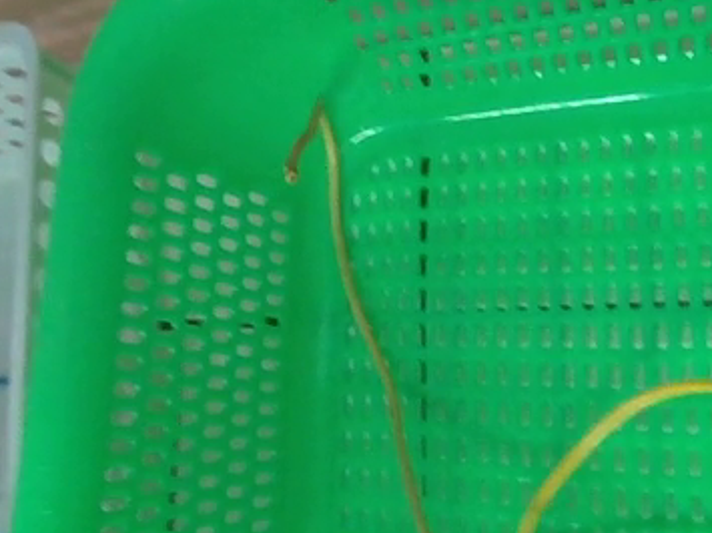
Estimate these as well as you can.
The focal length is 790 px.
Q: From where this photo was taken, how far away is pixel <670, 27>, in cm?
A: Maybe 22.1 cm.
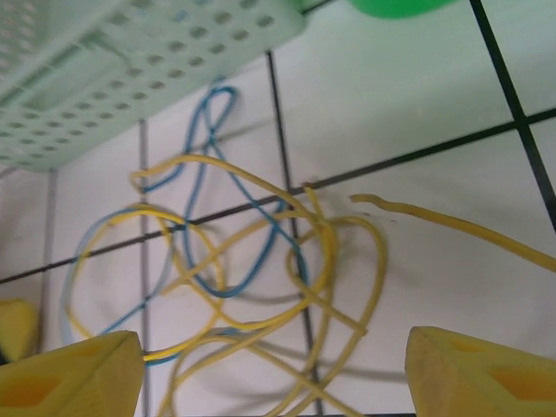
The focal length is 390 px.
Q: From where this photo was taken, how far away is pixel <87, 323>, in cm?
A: Maybe 24.2 cm.
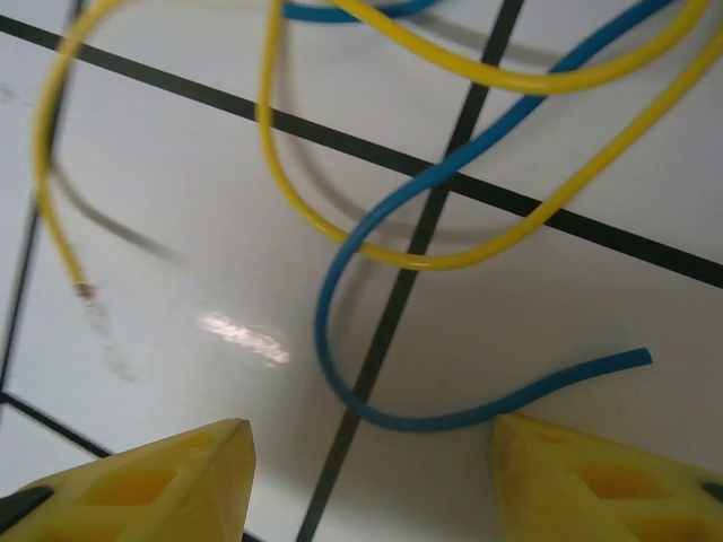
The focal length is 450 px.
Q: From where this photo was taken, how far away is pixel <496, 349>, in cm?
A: Maybe 9.2 cm.
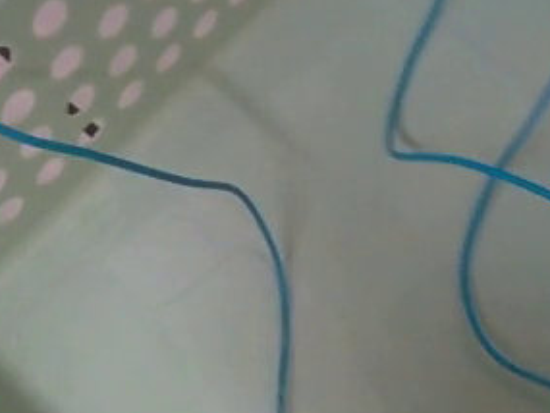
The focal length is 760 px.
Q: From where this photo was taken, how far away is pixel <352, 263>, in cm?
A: Maybe 20.8 cm.
